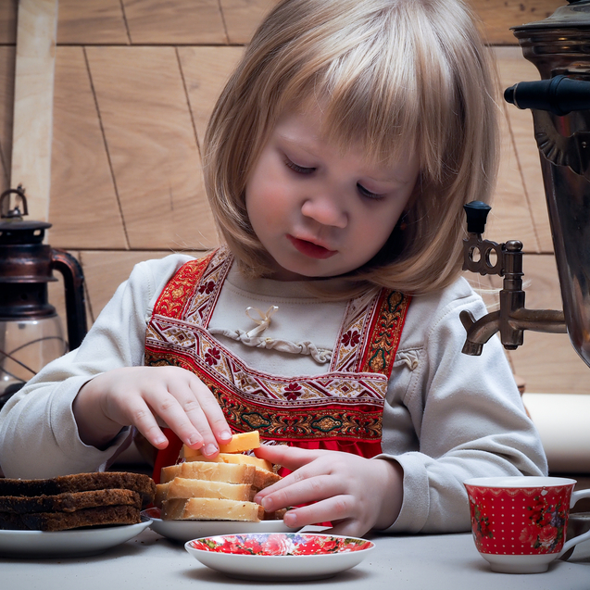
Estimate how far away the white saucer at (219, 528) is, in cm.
172.9
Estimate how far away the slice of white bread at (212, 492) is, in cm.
174.7
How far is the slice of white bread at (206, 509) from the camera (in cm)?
173.6
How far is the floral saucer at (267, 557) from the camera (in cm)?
159.3
